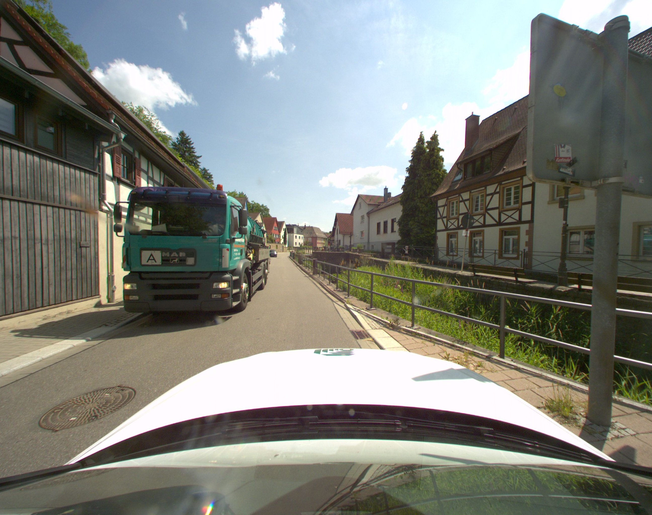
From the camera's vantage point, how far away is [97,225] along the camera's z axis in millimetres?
6562

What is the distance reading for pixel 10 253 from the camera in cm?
470

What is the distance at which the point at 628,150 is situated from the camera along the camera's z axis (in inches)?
93.3

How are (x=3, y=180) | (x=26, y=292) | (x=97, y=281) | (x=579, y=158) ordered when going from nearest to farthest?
1. (x=579, y=158)
2. (x=3, y=180)
3. (x=26, y=292)
4. (x=97, y=281)

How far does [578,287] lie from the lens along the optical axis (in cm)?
606

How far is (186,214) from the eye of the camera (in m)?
7.18

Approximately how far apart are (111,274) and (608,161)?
10125mm

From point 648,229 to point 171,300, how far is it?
56.2ft

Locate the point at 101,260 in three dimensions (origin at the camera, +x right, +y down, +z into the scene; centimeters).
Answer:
(-633, 12, 675)

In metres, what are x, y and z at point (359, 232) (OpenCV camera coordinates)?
(5.20, -4.25, 44.40)

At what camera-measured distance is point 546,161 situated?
6.82ft

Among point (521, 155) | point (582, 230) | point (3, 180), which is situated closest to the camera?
point (521, 155)

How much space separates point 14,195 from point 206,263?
3.75 meters

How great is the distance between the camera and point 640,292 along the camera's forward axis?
537 centimetres

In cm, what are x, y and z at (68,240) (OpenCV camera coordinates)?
(-627, -37, 584)

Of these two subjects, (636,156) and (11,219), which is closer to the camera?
(636,156)

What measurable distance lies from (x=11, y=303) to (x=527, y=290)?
12.1 m

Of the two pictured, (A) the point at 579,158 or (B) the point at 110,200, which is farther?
(B) the point at 110,200

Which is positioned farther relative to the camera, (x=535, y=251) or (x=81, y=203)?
(x=535, y=251)

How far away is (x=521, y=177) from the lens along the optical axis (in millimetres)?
1964

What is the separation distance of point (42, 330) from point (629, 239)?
61.6ft

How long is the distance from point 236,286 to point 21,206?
4342 mm

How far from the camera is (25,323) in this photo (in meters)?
4.90
